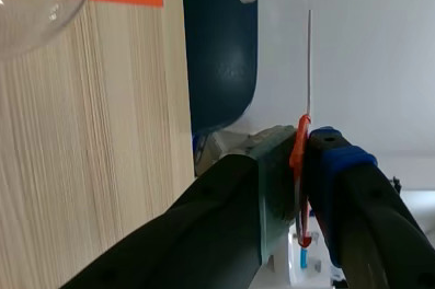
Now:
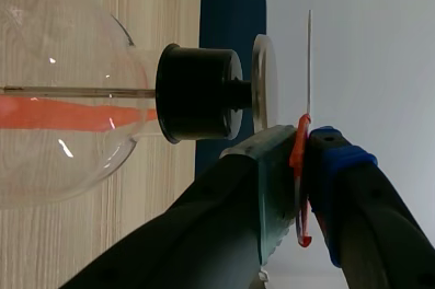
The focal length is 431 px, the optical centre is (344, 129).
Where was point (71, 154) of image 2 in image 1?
[1, 1]
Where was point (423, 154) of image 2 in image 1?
[426, 38]
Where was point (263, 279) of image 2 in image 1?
hidden
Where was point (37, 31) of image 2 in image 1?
out of view
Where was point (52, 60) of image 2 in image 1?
out of view
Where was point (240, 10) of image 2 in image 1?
out of view
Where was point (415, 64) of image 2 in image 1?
out of view
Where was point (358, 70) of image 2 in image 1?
out of view
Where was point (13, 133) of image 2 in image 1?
out of view
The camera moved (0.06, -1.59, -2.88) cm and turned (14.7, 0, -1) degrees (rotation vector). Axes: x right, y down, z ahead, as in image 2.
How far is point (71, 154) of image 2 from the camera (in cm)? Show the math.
In image 1: (1, 1)
Lens distortion: too large to triangulate
Depth ≈ 15.8 cm
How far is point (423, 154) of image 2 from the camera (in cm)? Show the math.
In image 1: (426, 38)
Lens distortion: small
Without the rotation = (426, 38) rotated by (-14.7, 0, 1) degrees = (425, 151)
Disparity in y = 151 - 154 = -3 px, too small to triangulate
Depth ≈ 169.1 cm
